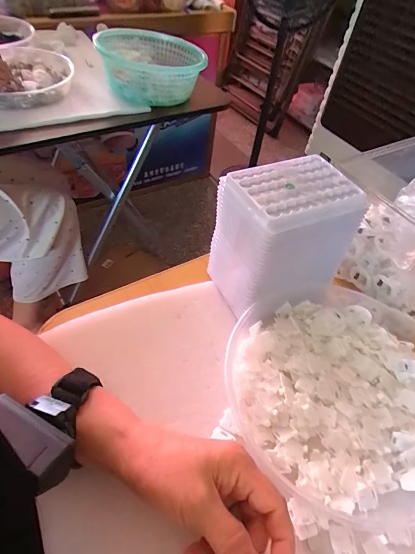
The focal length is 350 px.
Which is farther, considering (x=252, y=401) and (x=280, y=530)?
(x=252, y=401)

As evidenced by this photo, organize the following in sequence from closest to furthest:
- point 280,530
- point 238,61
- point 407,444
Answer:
point 280,530, point 407,444, point 238,61

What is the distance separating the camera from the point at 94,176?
951mm

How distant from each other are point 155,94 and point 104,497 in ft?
2.506

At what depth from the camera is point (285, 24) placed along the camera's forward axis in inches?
47.61

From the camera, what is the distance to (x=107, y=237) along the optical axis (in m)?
1.456

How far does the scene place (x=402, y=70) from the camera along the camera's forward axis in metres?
1.099

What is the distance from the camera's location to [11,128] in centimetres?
66.9

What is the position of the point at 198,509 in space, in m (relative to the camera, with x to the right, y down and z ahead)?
(-0.006, 0.149, 0.222)

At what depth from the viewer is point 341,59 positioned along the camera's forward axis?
116.0cm

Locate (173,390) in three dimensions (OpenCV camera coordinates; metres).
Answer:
(-0.034, 0.114, 0.346)

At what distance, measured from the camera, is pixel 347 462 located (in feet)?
1.016

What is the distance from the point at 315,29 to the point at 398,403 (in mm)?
1883

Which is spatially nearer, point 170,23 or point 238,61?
point 170,23

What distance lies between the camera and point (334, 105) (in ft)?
4.074

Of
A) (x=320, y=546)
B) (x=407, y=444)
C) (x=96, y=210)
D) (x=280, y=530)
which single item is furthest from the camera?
(x=96, y=210)

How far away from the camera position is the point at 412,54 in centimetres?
106.9

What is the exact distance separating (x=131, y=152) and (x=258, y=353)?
1.302 meters

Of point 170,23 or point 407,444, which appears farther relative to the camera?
point 170,23

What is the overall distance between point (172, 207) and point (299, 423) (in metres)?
1.443

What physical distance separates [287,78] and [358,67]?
82.0 centimetres

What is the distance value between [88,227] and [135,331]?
1.225 m

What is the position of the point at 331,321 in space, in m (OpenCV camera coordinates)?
(0.136, 0.049, 0.379)
